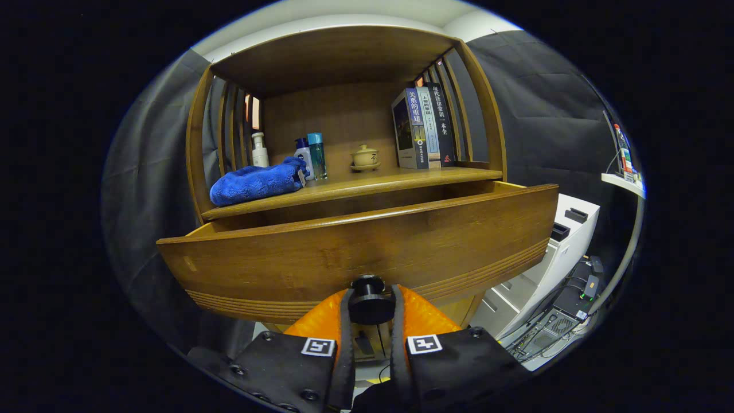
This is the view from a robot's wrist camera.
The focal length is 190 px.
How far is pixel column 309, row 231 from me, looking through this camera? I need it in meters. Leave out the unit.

0.138

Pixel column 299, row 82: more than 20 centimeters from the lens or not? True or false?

True

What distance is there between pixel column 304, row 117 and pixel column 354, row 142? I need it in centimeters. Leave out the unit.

20.7

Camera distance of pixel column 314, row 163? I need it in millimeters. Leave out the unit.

496

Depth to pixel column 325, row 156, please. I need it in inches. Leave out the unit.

23.1

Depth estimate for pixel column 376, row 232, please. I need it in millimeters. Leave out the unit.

146

